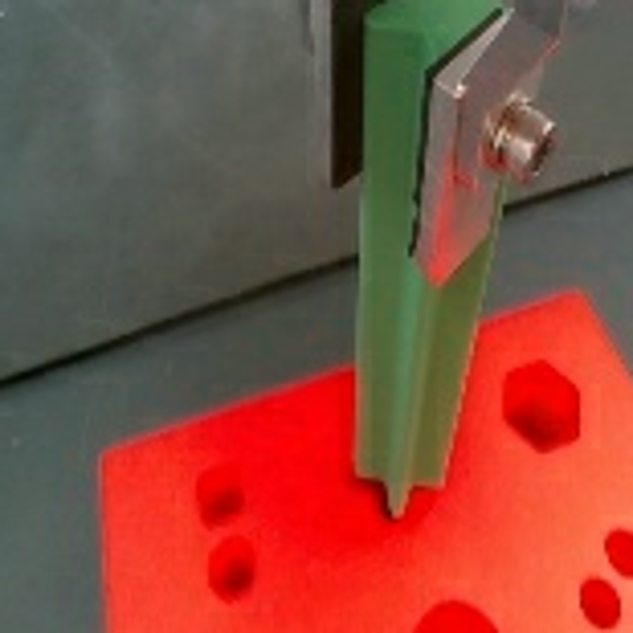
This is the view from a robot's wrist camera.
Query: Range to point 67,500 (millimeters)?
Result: 319 millimeters
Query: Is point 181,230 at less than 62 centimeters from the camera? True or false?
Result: true
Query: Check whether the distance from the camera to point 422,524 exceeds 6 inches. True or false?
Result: true
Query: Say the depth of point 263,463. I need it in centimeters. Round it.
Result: 27 centimeters
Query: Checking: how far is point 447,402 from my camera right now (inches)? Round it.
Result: 7 inches
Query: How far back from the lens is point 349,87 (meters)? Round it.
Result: 0.13 meters
